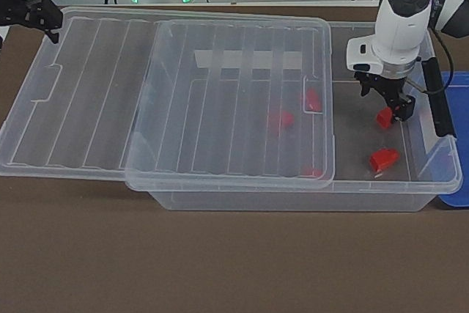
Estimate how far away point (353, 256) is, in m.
0.858
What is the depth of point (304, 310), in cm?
80.0
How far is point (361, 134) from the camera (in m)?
1.015
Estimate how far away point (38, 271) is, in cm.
83.0
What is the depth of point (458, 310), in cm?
80.1
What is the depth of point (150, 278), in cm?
82.8
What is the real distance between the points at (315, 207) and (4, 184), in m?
0.640
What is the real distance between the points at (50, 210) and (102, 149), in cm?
25.2
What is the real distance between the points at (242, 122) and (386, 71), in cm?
28.2
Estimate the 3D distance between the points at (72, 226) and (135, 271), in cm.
16.3
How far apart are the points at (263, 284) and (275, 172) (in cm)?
22.5
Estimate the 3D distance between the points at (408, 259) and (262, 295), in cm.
28.3
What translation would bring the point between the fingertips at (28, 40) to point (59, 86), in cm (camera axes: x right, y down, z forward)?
0.7, 7.6, 8.8
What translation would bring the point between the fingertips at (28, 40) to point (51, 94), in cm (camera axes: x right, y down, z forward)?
-0.2, 9.3, 7.8
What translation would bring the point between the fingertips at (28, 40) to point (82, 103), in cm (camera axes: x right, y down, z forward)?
6.4, 10.9, 6.0
